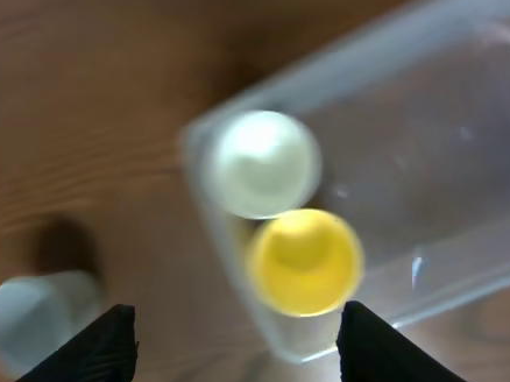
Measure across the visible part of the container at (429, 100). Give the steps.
Physical size: about 26.4 cm
Edges: (328, 48), (461, 303)
Size in pixels = sqrt((461 - 328)^2 + (303 - 48)^2) = 288 px
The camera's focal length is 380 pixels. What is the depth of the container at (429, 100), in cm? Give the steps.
Distance = focal length * physical size / size in pixels = 380 * 26.4 / 288 = 34.8 cm
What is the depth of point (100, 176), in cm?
39.2
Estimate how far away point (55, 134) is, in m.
0.400
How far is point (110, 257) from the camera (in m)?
0.390
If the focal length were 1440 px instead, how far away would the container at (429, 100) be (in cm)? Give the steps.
Distance = focal length * physical size / size in pixels = 1440 * 26.4 / 288 = 132.0 cm
